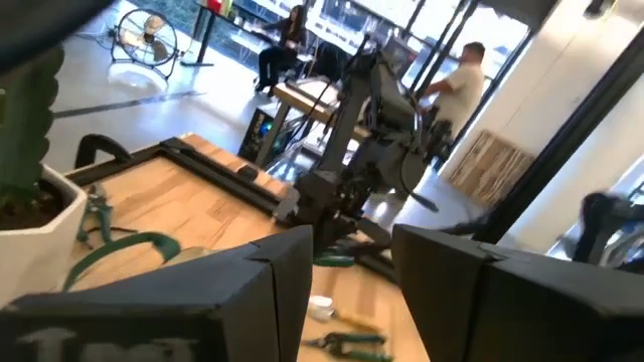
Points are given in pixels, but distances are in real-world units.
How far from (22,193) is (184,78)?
4081mm

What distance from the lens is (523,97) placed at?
4.381 meters

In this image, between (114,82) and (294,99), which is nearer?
(294,99)

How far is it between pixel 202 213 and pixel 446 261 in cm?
65.5

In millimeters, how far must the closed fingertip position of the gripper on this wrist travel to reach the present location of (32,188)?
376

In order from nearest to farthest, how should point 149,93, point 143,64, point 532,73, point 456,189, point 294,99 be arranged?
point 294,99, point 149,93, point 143,64, point 532,73, point 456,189

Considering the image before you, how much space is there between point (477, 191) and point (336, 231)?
5115 mm

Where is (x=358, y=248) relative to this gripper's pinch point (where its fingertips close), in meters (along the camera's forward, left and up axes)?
(0.653, -0.071, -0.132)

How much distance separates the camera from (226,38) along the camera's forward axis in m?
4.591

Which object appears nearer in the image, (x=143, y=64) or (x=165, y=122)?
(x=165, y=122)

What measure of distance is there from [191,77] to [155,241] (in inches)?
167.55

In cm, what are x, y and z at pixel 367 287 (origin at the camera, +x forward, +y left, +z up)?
(71.4, -9.6, -22.6)

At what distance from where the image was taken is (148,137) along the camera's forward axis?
8.201 ft

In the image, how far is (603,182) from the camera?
12.417 feet

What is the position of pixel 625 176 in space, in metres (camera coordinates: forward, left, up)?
(3.807, -3.559, 0.090)

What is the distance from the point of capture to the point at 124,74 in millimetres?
3247

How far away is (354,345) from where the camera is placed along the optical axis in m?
0.553

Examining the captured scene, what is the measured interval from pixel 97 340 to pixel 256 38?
5005 millimetres

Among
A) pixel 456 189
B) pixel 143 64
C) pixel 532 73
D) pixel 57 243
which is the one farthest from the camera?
pixel 456 189

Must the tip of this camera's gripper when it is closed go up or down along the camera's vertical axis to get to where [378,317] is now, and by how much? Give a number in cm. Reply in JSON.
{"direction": "down", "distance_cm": 24.6}

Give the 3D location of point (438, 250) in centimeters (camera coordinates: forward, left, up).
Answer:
(7.9, -2.8, -1.6)

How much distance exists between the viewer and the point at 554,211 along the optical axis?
4.004m

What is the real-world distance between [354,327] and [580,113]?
1.844ft

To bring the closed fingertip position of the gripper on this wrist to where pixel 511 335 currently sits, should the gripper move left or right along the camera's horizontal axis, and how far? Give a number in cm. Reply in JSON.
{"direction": "right", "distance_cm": 1.8}

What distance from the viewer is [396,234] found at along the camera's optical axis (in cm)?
10.2

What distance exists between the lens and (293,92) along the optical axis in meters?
2.030

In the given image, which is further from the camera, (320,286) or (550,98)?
(550,98)
